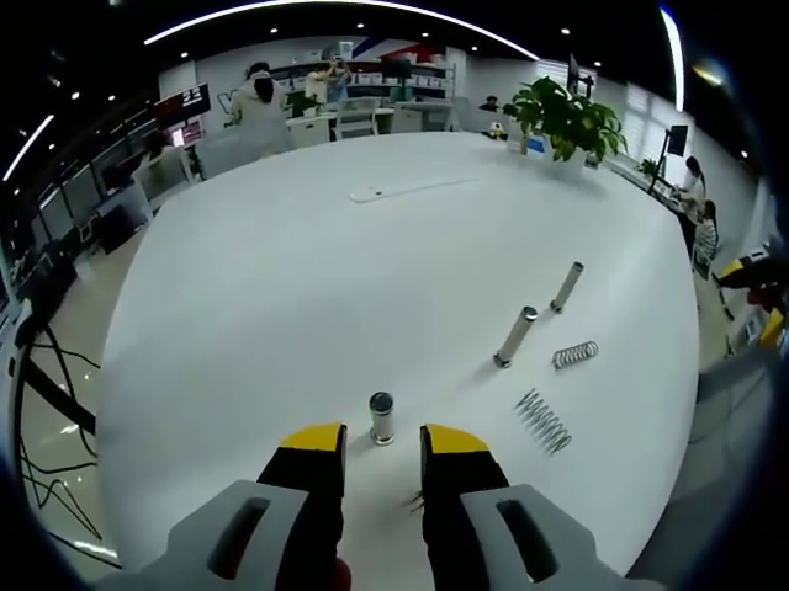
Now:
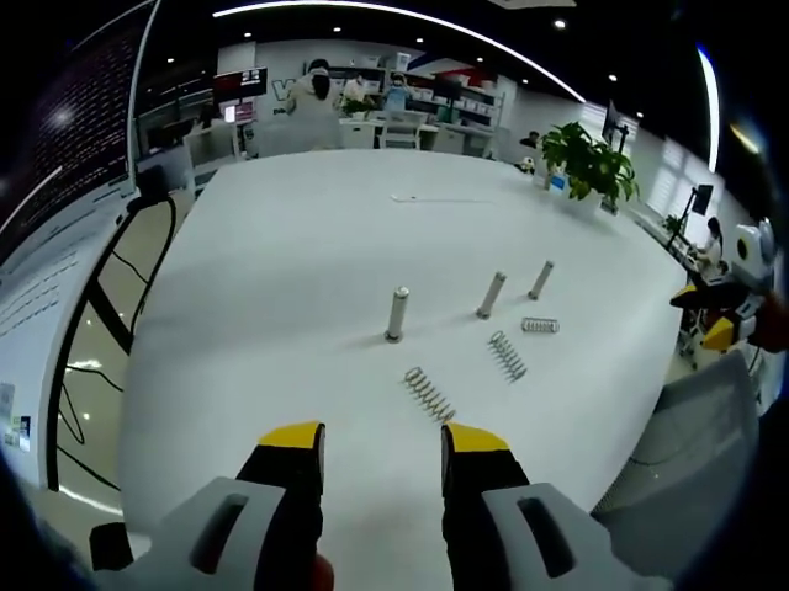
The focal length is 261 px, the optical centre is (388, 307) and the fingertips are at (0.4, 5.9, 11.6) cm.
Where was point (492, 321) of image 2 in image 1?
[516, 367]
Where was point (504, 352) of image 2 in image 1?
[540, 417]
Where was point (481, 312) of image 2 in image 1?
[501, 357]
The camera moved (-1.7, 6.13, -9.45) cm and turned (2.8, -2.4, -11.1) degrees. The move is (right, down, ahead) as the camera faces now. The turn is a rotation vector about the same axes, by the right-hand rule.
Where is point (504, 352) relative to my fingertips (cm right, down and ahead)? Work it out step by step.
Same point in image 1: (540, 417)
Lens distortion: too large to triangulate
Estimated depth ≈ 24.9 cm
Right of the camera ≈ 12.1 cm
Down from the camera ≈ 4.7 cm
Offset = (right, down, depth) − fingertips = (12.1, 4.7, 24.9) − (0.4, 5.9, 11.6) = (11.7, -1.2, 13.3) cm
Would the fingertips close on that exact spot? no
